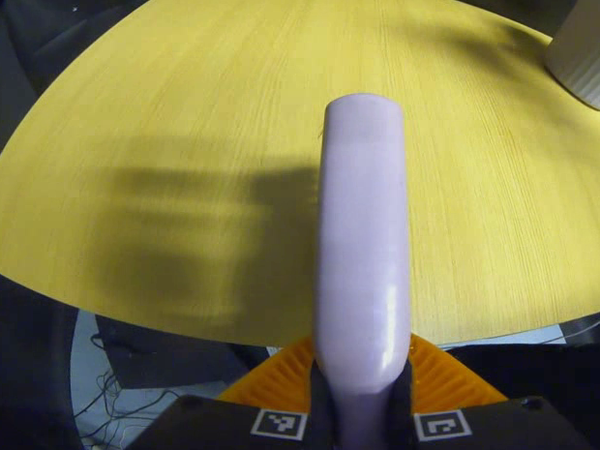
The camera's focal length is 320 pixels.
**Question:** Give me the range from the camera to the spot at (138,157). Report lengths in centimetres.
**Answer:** about 25.3 cm

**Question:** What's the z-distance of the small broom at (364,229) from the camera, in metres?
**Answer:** about 0.115 m

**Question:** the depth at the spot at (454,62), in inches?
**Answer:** about 13.5 in

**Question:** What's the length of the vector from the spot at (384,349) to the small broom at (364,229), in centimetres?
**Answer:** about 5.2 cm

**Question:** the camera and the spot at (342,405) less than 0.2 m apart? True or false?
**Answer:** true

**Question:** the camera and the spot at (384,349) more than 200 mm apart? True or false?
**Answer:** false

